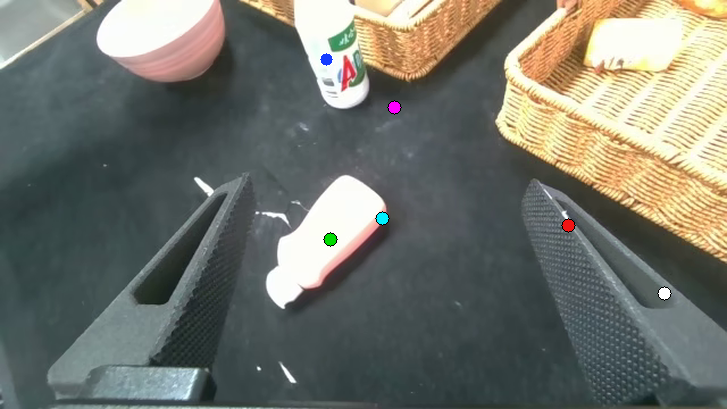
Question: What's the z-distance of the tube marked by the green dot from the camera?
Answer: It's roughly 0.292 m from the lens.

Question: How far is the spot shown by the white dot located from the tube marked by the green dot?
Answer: Roughly 0.234 m in a straight line.

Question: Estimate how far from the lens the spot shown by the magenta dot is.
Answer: That's 0.375 m.

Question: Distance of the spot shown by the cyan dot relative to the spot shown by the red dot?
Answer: Straight line: 0.215 m.

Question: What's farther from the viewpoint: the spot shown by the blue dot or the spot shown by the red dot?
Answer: The spot shown by the blue dot sits farther back.

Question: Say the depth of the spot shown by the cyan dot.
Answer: Roughly 0.306 m from the viewpoint.

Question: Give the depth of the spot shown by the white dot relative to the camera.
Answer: It's 0.075 m away.

